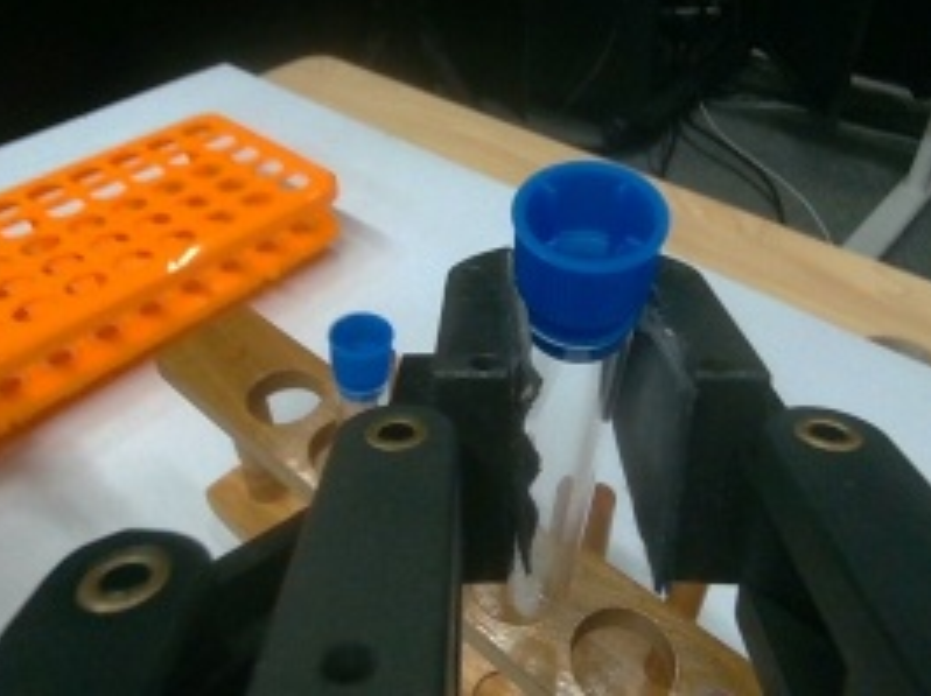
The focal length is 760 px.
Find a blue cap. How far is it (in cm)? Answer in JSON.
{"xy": [589, 208], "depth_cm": 7.8}
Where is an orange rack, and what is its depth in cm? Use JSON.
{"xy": [1, 302], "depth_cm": 31.9}
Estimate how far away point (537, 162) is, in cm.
54.4
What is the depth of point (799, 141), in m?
1.859
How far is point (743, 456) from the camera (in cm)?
7.4
